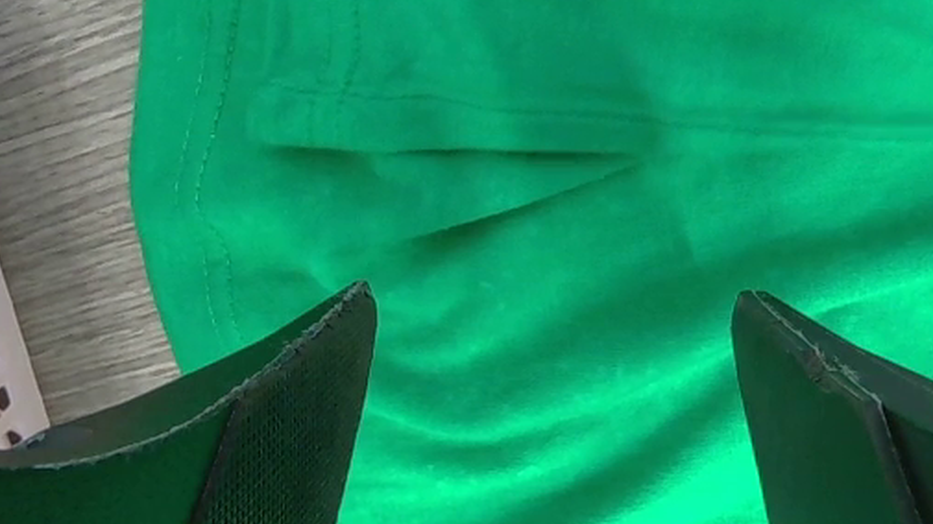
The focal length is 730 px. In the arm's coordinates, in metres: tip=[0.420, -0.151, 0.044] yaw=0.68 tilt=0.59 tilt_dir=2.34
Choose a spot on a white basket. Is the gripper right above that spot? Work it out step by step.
White basket: at (13, 410)
Where the gripper would land: (566, 259)
Offset right in the image ≈ -0.134 m
Offset up in the image ≈ -0.037 m
Image right, in the arm's axes = (cos(yaw), sin(yaw)) = (cos(0.68), sin(0.68)) = (0.778, 0.629)
Image up, in the arm's axes = (-sin(yaw), cos(yaw)) = (-0.629, 0.778)
Move = offset right * image right + offset up * image up = -0.134 * (0.778, 0.629) + (-0.037) * (-0.629, 0.778) = (-0.081, -0.113) m
Goal = tip + move = (0.420, -0.151) + (-0.081, -0.113) = (0.339, -0.264) m
Length of the move = sqrt((-0.081)^2 + (-0.113)^2) = 0.139 m
Lined up (within 0.02 m)? 0.139 >= 0.02, so no
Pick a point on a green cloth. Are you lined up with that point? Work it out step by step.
Green cloth: at (608, 74)
Where the gripper would land: (566, 259)
Offset right in the image ≈ 0.010 m
Offset up in the image ≈ 0.044 m
Image right, in the arm's axes = (cos(yaw), sin(yaw)) = (cos(0.68), sin(0.68)) = (0.778, 0.629)
Image up, in the arm's axes = (-sin(yaw), cos(yaw)) = (-0.629, 0.778)
Move = offset right * image right + offset up * image up = 0.010 * (0.778, 0.629) + 0.044 * (-0.629, 0.778) = (-0.020, 0.041) m
Goal = tip + move = (0.420, -0.151) + (-0.020, 0.041) = (0.400, -0.110) m
Length of the move = sqrt((-0.020)^2 + 0.041^2) = 0.046 m
Lined up (within 0.02 m)? 0.046 >= 0.02, so no
